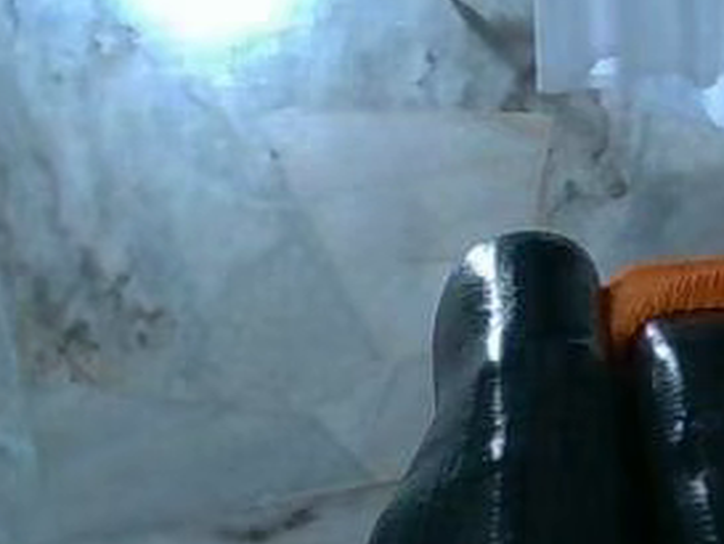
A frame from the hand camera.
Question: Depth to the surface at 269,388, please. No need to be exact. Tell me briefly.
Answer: The camera depth at the surface at 269,388 is 97 cm.

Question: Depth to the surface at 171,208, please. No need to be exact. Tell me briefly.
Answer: The camera depth at the surface at 171,208 is 115 cm.

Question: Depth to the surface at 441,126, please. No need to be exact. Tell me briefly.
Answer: The camera depth at the surface at 441,126 is 113 cm.

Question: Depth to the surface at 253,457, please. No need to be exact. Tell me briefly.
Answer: The camera depth at the surface at 253,457 is 93 cm.

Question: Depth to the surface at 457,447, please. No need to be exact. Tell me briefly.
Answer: The camera depth at the surface at 457,447 is 7 cm.

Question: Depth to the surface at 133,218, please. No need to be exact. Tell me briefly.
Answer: The camera depth at the surface at 133,218 is 115 cm.

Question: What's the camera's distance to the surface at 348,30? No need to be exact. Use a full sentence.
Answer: The z-distance from the camera to the surface at 348,30 is 127 cm.

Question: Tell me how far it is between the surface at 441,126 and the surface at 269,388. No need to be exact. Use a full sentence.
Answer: The surface at 441,126 and the surface at 269,388 sit about 34 cm from each other.

